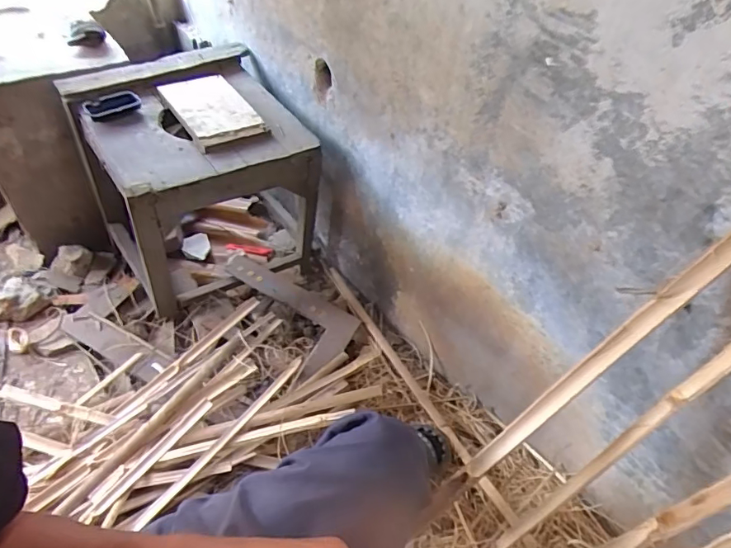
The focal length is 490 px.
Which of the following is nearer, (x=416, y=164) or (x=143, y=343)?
(x=416, y=164)

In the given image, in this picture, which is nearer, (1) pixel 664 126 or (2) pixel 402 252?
(1) pixel 664 126

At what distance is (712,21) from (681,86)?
0.07 meters

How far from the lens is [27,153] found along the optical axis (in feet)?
4.03

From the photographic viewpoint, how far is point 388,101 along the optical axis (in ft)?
3.06

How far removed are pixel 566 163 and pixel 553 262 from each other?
0.543 feet

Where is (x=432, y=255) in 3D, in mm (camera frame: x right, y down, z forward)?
(142, -39, 1037)

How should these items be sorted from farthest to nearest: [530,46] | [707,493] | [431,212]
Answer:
[431,212], [530,46], [707,493]

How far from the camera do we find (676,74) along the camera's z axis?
1.798 feet

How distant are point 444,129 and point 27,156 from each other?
1051 millimetres

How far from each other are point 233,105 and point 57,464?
0.81m

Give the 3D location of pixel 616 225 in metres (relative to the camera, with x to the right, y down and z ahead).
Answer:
(0.349, -0.067, 0.685)

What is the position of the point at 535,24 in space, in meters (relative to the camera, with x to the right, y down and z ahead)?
(0.226, -0.331, 0.654)

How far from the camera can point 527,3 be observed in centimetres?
64.5

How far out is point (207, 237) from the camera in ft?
4.81

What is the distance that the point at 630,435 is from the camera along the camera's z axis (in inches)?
26.72

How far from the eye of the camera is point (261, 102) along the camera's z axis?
120.5 cm

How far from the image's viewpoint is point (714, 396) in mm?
670

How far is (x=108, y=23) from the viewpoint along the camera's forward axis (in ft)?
4.92

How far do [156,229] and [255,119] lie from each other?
0.32m

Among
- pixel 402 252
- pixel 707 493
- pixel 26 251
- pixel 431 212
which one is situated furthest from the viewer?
pixel 26 251

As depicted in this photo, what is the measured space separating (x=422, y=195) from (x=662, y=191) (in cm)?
45.0

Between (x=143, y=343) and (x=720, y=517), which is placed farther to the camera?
(x=143, y=343)
